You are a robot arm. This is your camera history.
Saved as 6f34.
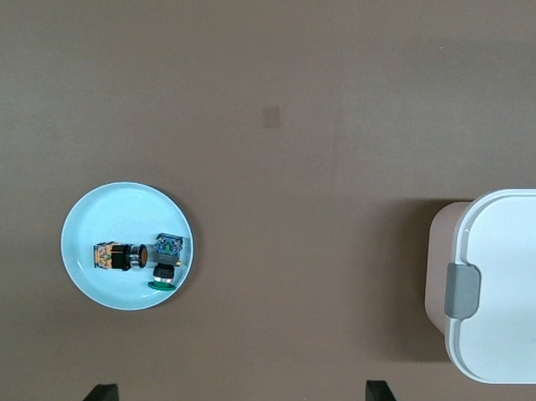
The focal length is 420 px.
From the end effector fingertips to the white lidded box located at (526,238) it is 44 cm.
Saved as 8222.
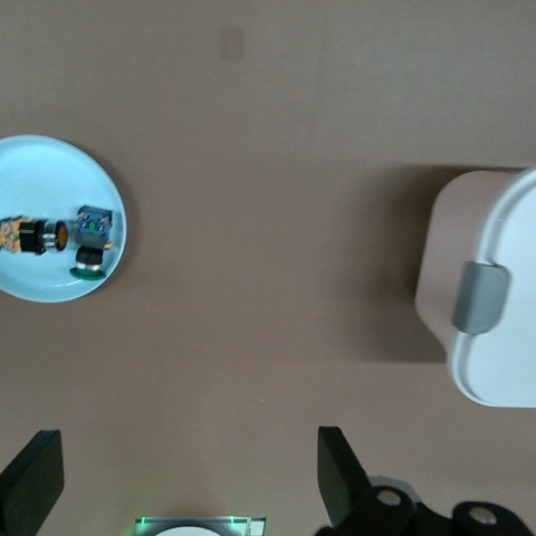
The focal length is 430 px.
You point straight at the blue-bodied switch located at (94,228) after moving 12 cm left and 8 cm up.
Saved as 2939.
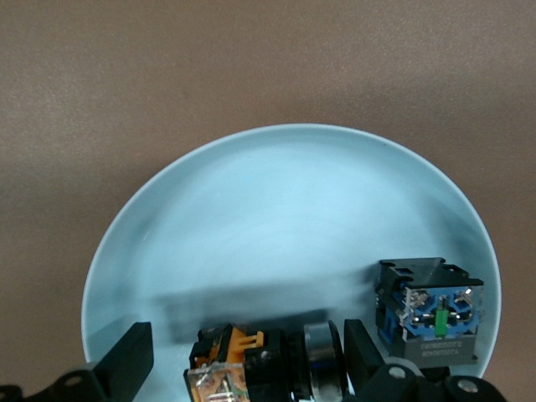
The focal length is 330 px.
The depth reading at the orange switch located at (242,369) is 13 cm.
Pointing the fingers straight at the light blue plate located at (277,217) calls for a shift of 1 cm right and 6 cm up.
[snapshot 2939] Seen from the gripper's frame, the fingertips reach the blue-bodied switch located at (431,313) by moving 8 cm right, 2 cm up and 3 cm back.
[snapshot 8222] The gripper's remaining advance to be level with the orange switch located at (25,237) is 30 cm.
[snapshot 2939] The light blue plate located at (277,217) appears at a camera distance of 15 cm.
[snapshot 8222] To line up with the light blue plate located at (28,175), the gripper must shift left.
